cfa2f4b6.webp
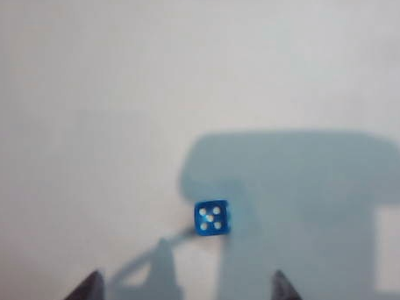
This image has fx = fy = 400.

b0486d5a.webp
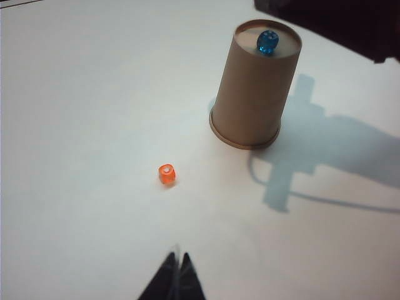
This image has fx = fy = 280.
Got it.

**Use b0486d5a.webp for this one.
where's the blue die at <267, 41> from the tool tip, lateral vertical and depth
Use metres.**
Right: 0.053 metres; up: 0.049 metres; forward: 0.153 metres

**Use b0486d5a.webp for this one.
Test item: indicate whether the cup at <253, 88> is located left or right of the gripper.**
Right

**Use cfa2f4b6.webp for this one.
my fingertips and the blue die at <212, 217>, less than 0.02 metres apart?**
No

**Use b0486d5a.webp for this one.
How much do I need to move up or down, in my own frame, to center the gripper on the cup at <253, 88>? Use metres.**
Up: 0.015 metres

